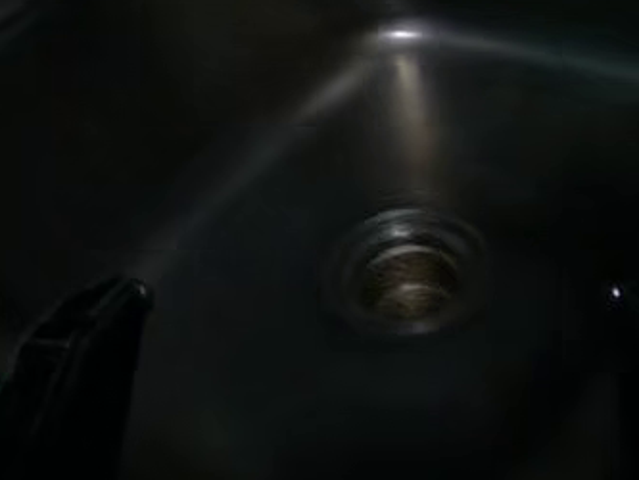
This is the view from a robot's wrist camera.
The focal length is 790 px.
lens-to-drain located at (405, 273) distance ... 20.6 inches
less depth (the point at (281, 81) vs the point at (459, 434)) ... the point at (459, 434)
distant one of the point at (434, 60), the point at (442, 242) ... the point at (434, 60)
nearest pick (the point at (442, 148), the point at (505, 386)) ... the point at (505, 386)
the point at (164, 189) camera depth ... 21.4 inches
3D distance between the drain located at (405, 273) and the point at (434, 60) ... 8.2 inches
